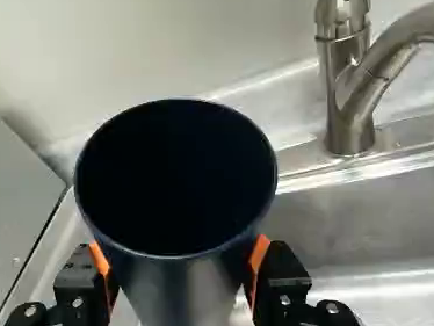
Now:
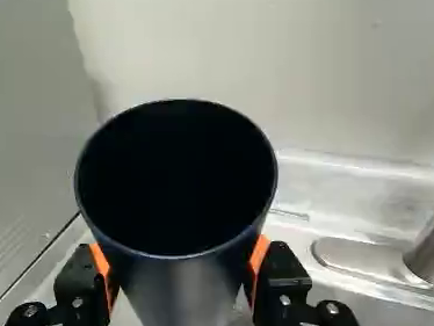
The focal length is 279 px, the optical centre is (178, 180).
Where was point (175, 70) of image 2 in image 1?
[67, 70]
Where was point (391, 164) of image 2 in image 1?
[285, 66]
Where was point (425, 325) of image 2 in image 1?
[365, 195]
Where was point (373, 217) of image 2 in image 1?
[293, 122]
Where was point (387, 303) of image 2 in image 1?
[321, 190]
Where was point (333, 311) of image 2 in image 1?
on the gripper
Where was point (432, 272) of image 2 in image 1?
[349, 145]
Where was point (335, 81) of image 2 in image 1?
[197, 16]
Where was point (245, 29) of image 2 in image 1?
[99, 6]
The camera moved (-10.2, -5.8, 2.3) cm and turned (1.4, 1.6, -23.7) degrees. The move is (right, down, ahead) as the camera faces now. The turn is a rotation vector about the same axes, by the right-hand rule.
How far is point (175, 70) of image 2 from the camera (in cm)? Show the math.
Match in image 1: (67, 70)
Lens distortion: small
Corrected for the turn = (67, 70) rotated by (-1.4, -1.6, 23.7) degrees = (112, 40)
Disparity in x = 112 - 175 = -63 px
Pixels from centre = 112 - 178 = -66 px
Depth = (focal length * move right - pixels from centre * move ahead) / disparity = (279 * (-10.2) - (-66) * 2.3) / (-63) = (-2845.8 - (-151.8)) / (-63) = -2694 / (-63) = 42.8 cm
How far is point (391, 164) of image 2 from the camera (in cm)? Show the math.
Match in image 1: (285, 66)
Lens distortion: small
Corrected for the turn = (285, 66) rotated by (-1.4, -1.6, 23.7) degrees = (310, 125)
Disparity in x = 310 - 391 = -81 px
Pixels from centre = 310 - 178 = 132 px
Depth = (focal length * move right - pixels from centre * move ahead) / disparity = (279 * (-10.2) - 132 * 2.3) / (-81) = (-2845.8 - 303.6) / (-81) = -3149.4 / (-81) = 38.9 cm
